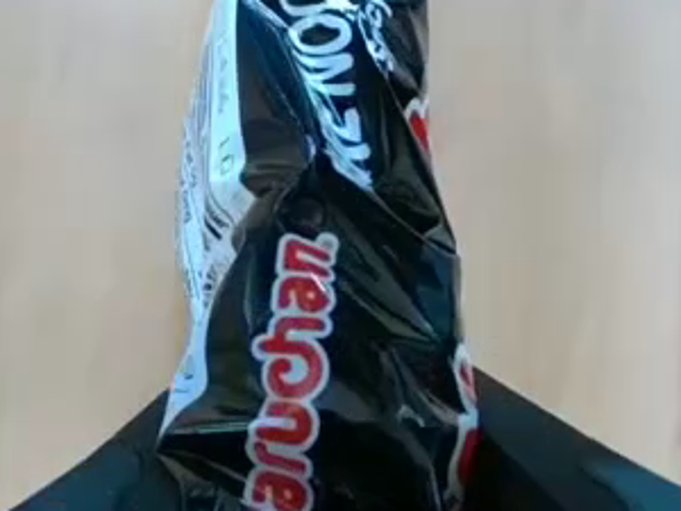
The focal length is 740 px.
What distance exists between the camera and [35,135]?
0.612ft

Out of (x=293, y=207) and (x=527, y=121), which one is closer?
(x=293, y=207)

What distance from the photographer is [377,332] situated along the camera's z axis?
0.07 m

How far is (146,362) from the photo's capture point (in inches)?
7.46

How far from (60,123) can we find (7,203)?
25 mm

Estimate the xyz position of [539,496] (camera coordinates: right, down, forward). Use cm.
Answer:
(1.7, 2.1, 6.7)

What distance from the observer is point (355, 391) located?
70mm

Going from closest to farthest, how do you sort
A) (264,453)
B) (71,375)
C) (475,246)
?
1. (264,453)
2. (71,375)
3. (475,246)

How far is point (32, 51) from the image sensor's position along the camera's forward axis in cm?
18.7

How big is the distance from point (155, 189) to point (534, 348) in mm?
113

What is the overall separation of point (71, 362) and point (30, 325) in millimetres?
14

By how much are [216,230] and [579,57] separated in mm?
165

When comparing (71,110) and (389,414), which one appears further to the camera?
(71,110)

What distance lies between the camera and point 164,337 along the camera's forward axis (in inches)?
7.51

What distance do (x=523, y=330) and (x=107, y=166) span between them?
0.12 meters

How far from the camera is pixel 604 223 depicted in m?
0.22

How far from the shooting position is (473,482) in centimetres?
8.0

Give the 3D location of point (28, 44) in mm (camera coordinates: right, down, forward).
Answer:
(-84, -57, 187)

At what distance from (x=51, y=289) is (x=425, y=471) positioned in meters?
0.14

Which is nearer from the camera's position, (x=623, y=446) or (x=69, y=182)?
(x=69, y=182)

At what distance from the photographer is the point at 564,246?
0.21 meters

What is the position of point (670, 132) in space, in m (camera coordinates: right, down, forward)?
(0.094, -0.035, 0.223)

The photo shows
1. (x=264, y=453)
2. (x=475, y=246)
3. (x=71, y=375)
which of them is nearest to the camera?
(x=264, y=453)
